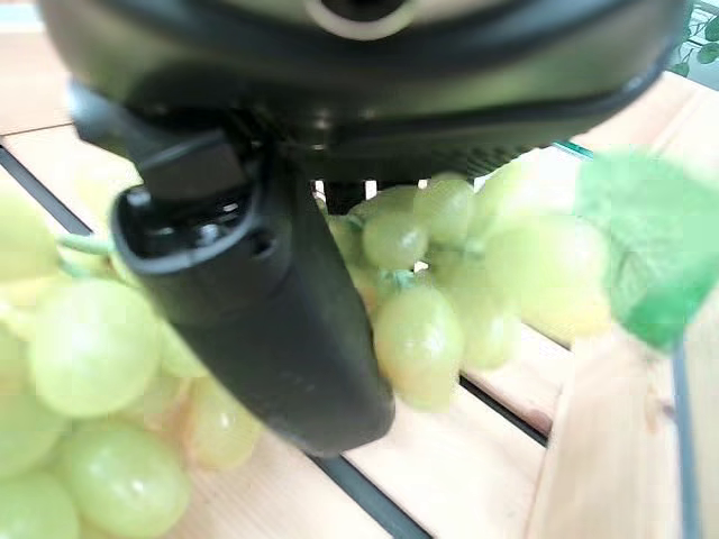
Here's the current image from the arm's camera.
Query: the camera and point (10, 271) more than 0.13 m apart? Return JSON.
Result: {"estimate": false}
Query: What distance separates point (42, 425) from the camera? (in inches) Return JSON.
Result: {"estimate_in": 3}
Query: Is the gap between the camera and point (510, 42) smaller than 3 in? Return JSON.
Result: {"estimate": true}
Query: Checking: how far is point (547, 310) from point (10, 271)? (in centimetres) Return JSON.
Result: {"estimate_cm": 12}
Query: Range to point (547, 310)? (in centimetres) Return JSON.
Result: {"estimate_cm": 8}
